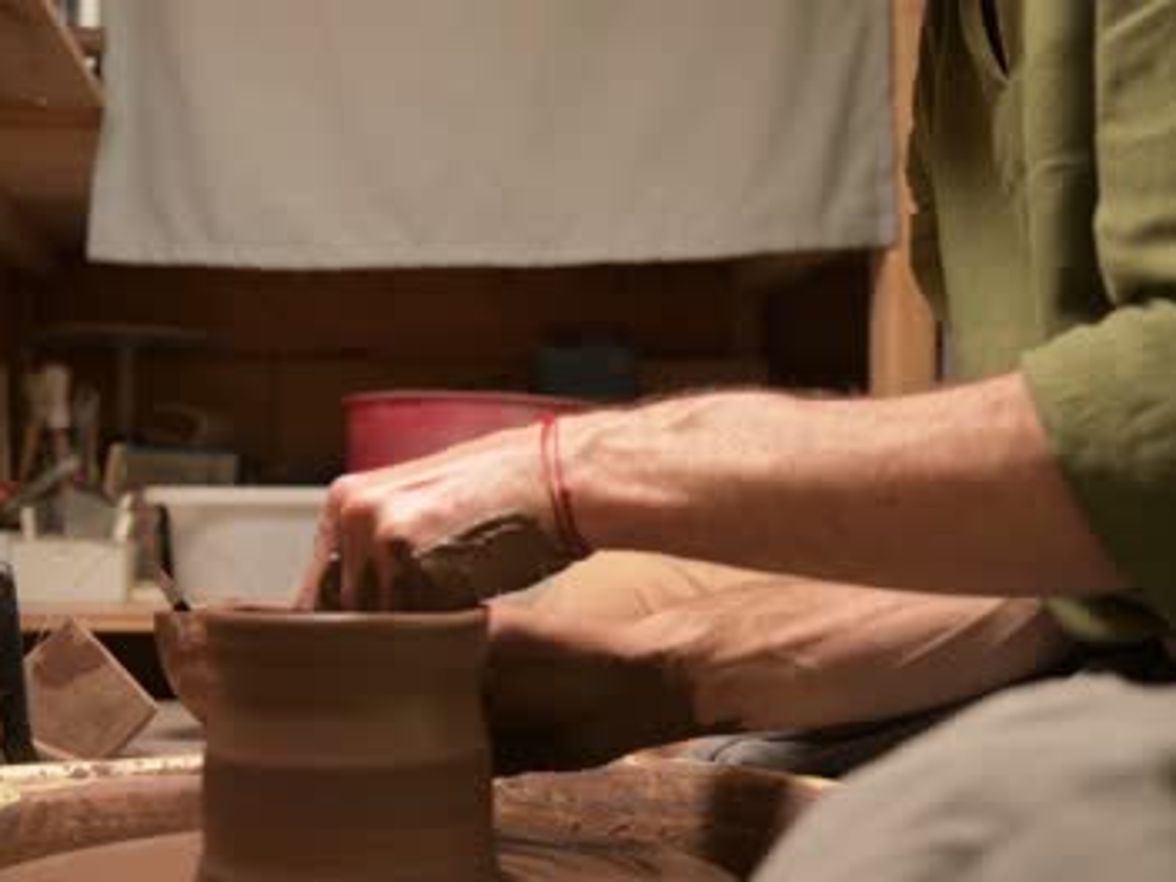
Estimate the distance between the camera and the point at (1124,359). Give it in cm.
Maybe 99.2 cm.
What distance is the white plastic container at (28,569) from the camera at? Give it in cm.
About 191.2 cm from the camera.
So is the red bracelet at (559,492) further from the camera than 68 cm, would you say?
yes
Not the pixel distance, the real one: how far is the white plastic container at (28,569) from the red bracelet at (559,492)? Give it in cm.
roughly 95.6 cm
